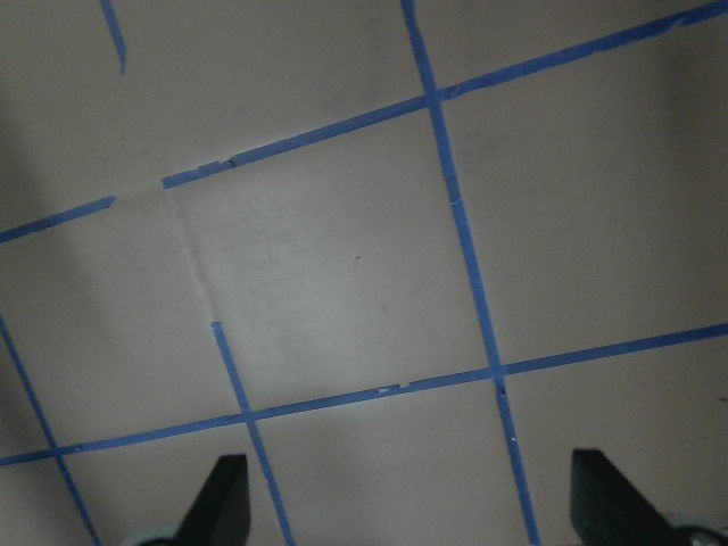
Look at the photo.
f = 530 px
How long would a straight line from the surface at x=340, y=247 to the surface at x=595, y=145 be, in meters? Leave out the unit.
0.22
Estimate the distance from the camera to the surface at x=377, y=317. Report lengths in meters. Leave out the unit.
0.48
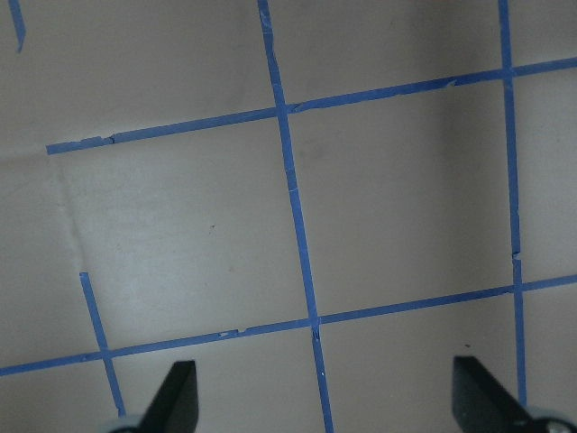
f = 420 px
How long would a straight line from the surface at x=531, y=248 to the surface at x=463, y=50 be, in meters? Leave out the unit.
0.23
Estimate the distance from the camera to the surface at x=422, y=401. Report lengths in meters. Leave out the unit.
0.51
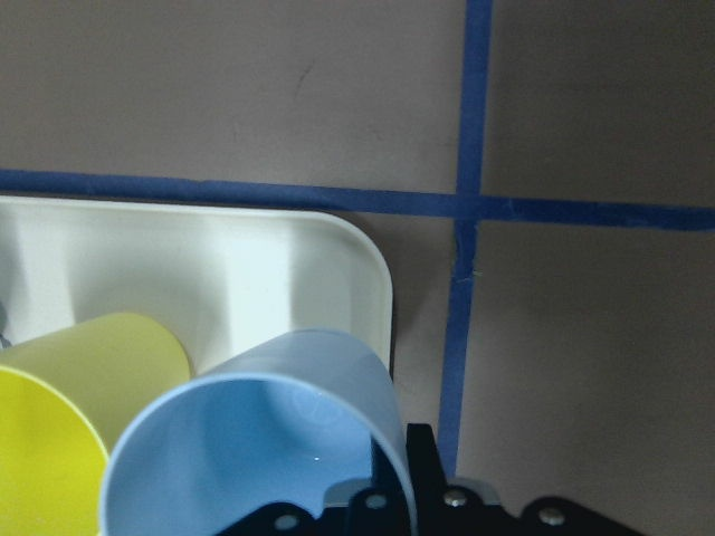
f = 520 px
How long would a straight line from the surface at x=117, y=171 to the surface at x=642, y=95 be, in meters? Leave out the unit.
0.22
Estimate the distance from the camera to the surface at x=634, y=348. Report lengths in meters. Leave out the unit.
0.23
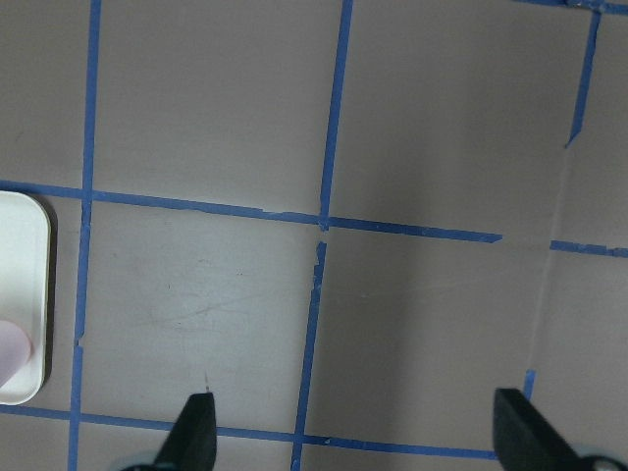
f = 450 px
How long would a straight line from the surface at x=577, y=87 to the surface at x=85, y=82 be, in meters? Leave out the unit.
0.49
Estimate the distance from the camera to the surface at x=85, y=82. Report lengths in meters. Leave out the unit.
0.45
